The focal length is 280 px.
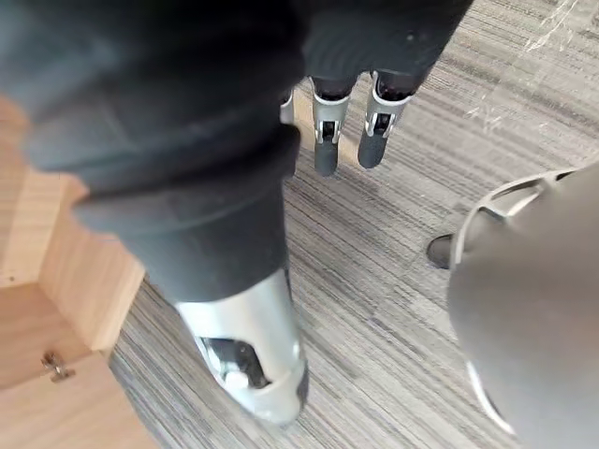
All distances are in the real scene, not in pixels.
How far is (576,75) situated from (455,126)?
18.5cm

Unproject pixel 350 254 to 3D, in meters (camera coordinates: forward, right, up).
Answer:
(0.592, 0.123, -0.042)

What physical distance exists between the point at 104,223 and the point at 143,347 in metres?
1.01

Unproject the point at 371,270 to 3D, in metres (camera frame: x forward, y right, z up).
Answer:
(0.577, 0.162, -0.074)

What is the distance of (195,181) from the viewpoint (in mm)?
39

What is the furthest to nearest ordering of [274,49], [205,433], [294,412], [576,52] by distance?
[205,433], [576,52], [294,412], [274,49]

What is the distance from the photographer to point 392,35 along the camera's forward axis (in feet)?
0.22

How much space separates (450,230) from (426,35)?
51.6cm

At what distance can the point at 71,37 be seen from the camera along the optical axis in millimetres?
32

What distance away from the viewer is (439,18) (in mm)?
69

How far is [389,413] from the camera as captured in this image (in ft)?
1.88

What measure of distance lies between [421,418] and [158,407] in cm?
75.8

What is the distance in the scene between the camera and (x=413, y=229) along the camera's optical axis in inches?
21.28

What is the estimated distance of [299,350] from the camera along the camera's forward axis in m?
0.06

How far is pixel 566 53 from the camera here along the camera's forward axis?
0.44 m

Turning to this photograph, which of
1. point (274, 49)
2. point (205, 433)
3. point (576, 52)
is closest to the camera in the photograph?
point (274, 49)

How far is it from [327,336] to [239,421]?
1.148 feet

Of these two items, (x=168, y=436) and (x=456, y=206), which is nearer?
(x=456, y=206)

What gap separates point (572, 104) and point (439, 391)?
54.1cm

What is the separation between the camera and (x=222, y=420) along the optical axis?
2.466ft

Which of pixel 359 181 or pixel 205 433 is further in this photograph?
pixel 205 433

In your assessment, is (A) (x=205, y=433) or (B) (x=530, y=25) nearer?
(B) (x=530, y=25)

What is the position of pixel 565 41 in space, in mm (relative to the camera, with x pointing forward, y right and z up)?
(443, 443, 312)
